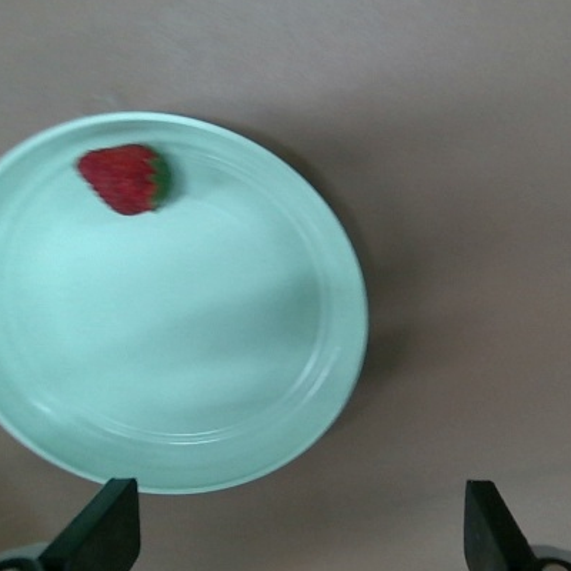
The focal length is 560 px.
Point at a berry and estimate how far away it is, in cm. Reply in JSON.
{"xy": [126, 176], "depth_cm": 23.7}
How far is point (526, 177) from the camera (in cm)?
28.0
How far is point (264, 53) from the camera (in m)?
0.253
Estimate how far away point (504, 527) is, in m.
0.123
